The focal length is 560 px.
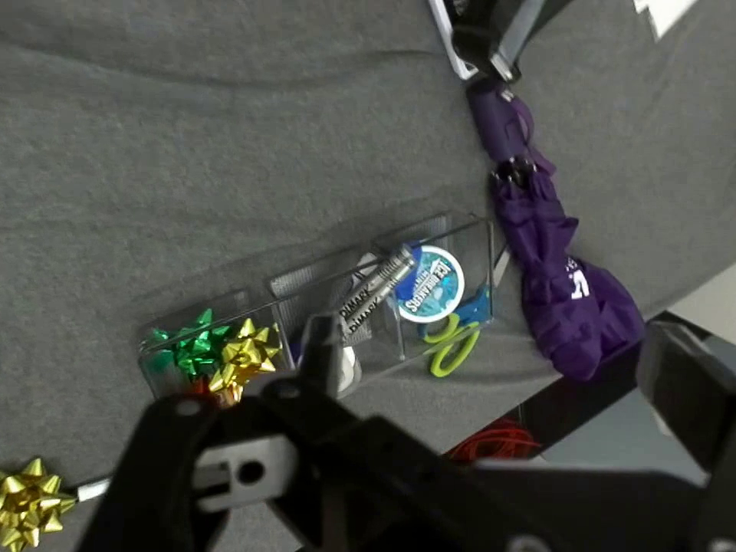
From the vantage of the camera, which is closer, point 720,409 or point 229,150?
point 720,409

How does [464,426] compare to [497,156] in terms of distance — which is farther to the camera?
[464,426]

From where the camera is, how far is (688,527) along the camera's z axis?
76 mm

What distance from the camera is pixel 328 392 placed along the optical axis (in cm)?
12.6

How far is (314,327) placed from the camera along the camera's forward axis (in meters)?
0.147

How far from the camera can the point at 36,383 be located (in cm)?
45.4

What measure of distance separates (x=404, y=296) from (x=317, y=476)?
470 millimetres

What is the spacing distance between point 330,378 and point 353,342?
0.463 meters

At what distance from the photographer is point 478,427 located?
29.92 inches

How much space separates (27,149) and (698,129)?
0.789 meters

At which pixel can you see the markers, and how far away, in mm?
[376,294], 516 mm

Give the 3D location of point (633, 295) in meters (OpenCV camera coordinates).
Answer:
(0.413, 0.030, 0.856)

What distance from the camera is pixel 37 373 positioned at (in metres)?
0.452

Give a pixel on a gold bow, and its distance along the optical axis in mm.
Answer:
(22, 502), 461 mm

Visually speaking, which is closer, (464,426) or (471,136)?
(471,136)

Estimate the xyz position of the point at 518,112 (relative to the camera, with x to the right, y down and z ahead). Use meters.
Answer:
(0.151, -0.164, 0.557)

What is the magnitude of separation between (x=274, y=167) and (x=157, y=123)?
0.096m

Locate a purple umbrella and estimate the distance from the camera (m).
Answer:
(539, 206), 0.620 m

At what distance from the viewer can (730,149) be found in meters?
0.815

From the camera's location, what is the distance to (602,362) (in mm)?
847
